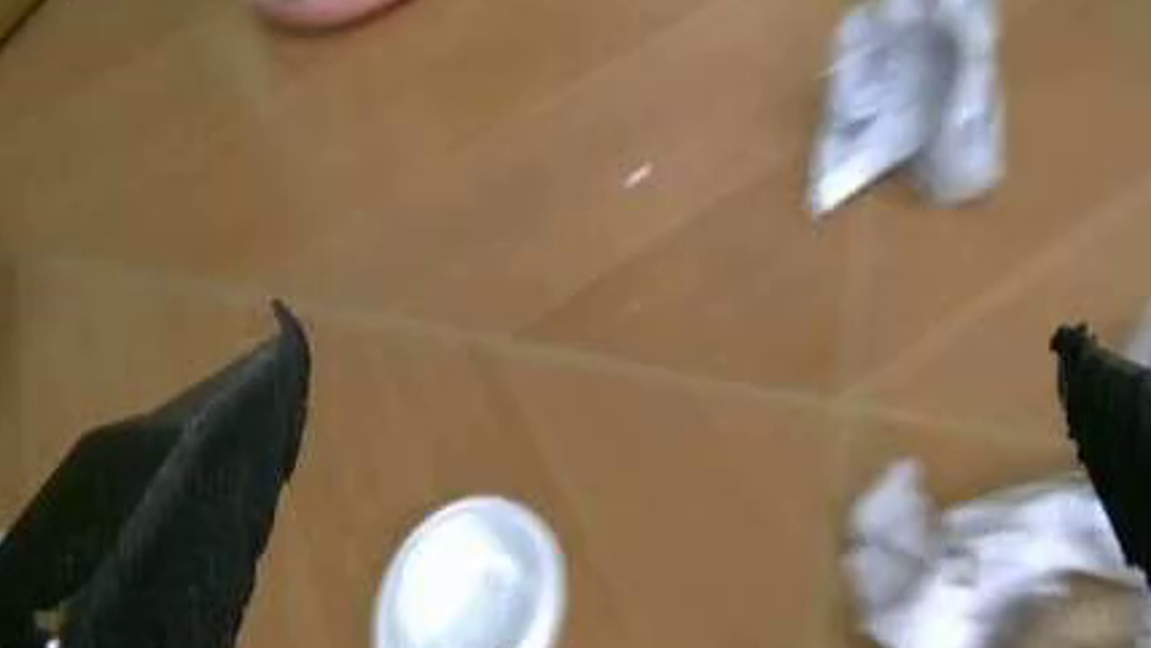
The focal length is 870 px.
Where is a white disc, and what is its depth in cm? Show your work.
Pixel: (466, 609)
Edge pixels: (375, 610), (563, 610)
Size in pixels = 563 - 375 = 188 px
Real size: about 9.4 cm
Depth = focal length * real size / size in pixels = 870 * 9.4 / 188 = 43.5 cm
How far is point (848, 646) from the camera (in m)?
0.401
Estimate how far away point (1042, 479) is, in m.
0.425
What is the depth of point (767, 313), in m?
0.505
